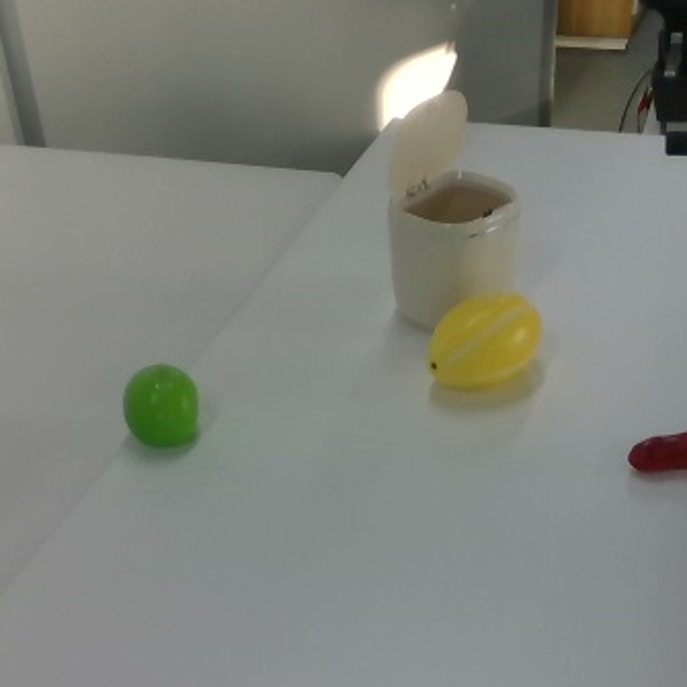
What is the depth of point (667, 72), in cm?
94.0
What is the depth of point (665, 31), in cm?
94.4
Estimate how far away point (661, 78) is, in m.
0.94
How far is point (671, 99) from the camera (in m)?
0.96
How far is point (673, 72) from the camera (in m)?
0.94
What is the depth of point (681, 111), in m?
0.98
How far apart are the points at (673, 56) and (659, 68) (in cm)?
1.4
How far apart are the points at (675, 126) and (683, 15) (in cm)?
10.0
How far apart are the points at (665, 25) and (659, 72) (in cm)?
3.6
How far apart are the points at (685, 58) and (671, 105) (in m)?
0.04
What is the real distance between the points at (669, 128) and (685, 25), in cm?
9.4
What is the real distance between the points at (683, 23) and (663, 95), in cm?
5.4
